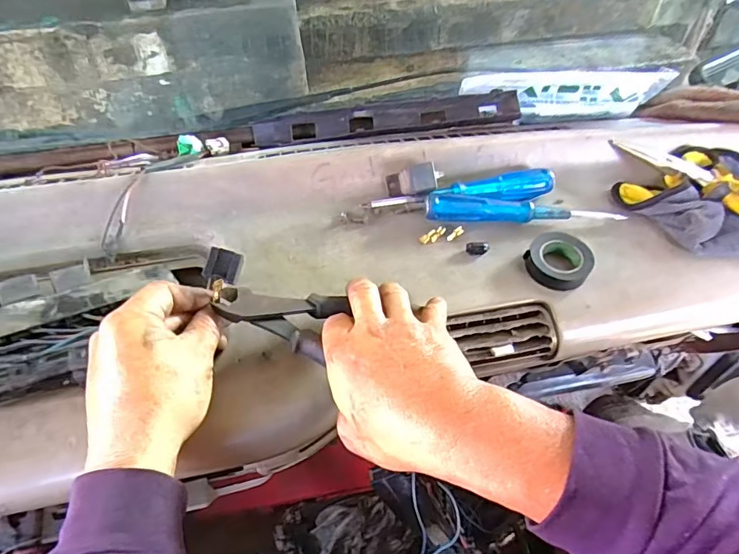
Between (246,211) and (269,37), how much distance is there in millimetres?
1412

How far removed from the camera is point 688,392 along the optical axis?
40.30 inches

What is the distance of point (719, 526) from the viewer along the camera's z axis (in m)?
0.23

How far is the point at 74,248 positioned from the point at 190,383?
227 millimetres

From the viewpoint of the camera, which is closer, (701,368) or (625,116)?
(625,116)

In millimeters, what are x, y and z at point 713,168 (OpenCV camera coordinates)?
(341, -107, 481)

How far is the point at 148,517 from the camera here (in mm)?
269

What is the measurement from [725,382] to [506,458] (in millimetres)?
928

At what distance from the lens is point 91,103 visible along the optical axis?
66.95 inches

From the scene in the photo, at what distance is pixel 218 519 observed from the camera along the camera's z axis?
0.76m

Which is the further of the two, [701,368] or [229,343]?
[701,368]

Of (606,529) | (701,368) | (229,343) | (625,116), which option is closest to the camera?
(606,529)

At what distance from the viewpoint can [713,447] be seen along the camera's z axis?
16.65 inches

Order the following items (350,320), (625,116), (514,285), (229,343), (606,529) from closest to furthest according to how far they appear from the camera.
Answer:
(606,529) < (350,320) < (229,343) < (514,285) < (625,116)

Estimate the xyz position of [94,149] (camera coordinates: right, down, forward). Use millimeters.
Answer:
(-315, -147, 555)

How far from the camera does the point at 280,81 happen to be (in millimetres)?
1764

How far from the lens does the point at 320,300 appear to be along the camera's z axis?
382 millimetres

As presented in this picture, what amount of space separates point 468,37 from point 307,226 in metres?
1.73

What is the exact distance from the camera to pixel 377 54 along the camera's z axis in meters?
1.94

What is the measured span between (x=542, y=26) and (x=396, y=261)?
1.81 metres

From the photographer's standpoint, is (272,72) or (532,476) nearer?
(532,476)

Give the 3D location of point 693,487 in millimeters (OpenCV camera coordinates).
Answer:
(162, 105, 243)

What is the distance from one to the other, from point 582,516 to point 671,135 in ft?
1.40
